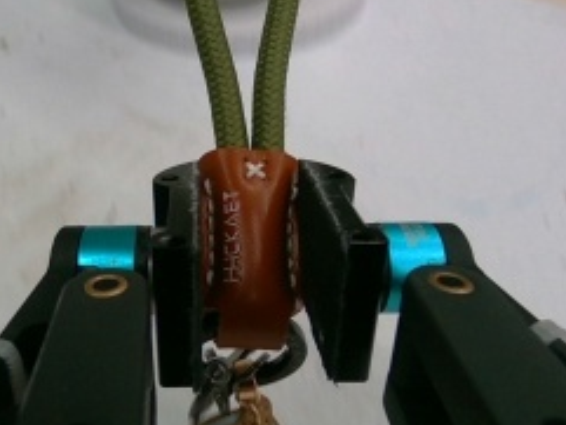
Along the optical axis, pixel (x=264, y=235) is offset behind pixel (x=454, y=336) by 1.5 in.
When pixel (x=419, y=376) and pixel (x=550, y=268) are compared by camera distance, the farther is pixel (x=550, y=268).
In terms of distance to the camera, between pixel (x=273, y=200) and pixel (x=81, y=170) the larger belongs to pixel (x=81, y=170).
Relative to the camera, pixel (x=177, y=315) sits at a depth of 3.3 in.
